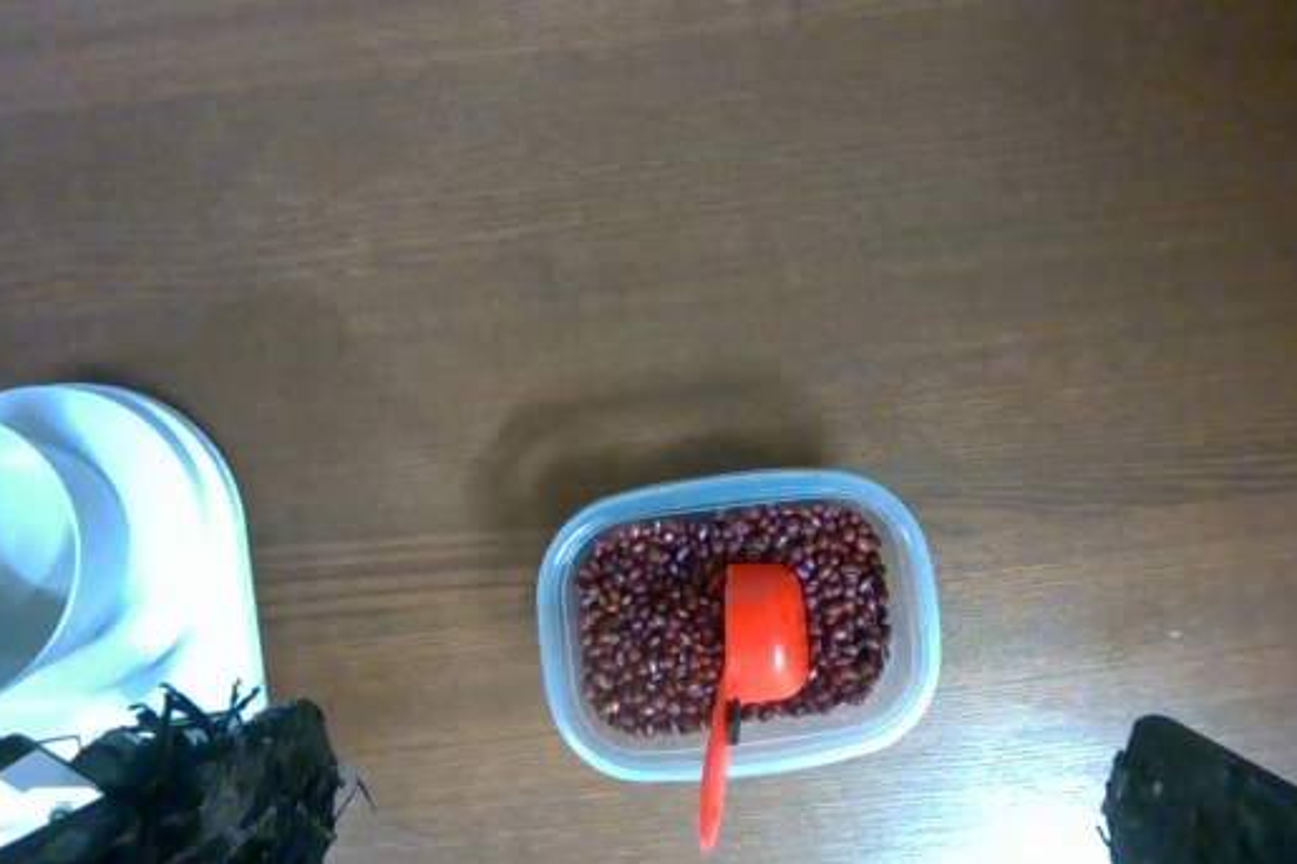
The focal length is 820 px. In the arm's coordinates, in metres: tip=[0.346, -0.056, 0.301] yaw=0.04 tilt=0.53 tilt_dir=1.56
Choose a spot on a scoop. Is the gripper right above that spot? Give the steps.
Scoop: at (766, 613)
Where the gripper would land: (717, 594)
Gap right in the image ~ 0.020 m
Gap up in the image ~ -0.006 m
Image right, in the arm's axes = (cos(yaw), sin(yaw)) = (cos(0.04), sin(0.04)) = (0.999, 0.040)
Image up, in the arm's axes = (-sin(yaw), cos(yaw)) = (-0.040, 0.999)
Move = gap right * image right + gap up * image up = 0.020 * (0.999, 0.040) + (-0.006) * (-0.040, 0.999) = (0.020, -0.005) m
New position = tip + move = (0.346, -0.056) + (0.020, -0.005) = (0.366, -0.061) m
Length of the move = sqrt(0.020**2 + (-0.005)**2) = 0.021 m
Lined up (within 0.02 m)? 0.021 >= 0.02, so no
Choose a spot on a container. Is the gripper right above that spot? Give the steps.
Container: at (787, 744)
Where the gripper would land: (717, 594)
Gap right in the image ~ 0.029 m
Gap up in the image ~ -0.059 m
Image right, in the arm's axes = (cos(yaw), sin(yaw)) = (cos(0.04), sin(0.04)) = (0.999, 0.040)
Image up, in the arm's axes = (-sin(yaw), cos(yaw)) = (-0.040, 0.999)
Move = gap right * image right + gap up * image up = 0.029 * (0.999, 0.040) + (-0.059) * (-0.040, 0.999) = (0.031, -0.058) m
New position = tip + move = (0.346, -0.056) + (0.031, -0.058) = (0.377, -0.114) m
Length of the move = sqrt(0.031**2 + (-0.058)**2) = 0.066 m
Lined up (within 0.02 m)? 0.066 >= 0.02, so no
